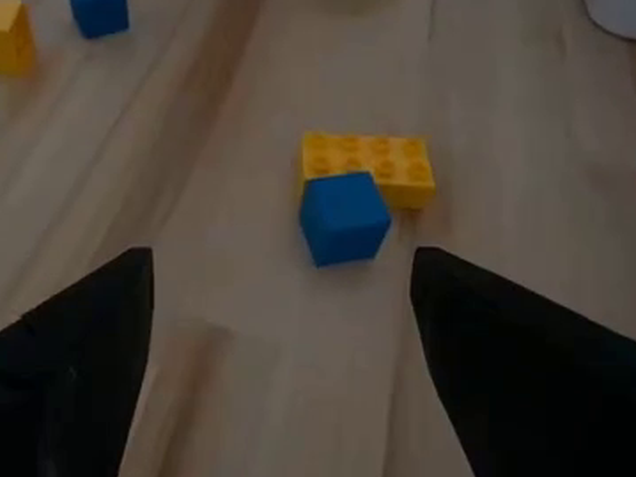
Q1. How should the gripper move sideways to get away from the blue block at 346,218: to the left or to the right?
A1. Left.

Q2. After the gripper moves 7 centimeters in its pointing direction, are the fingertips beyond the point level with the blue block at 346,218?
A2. Nope.

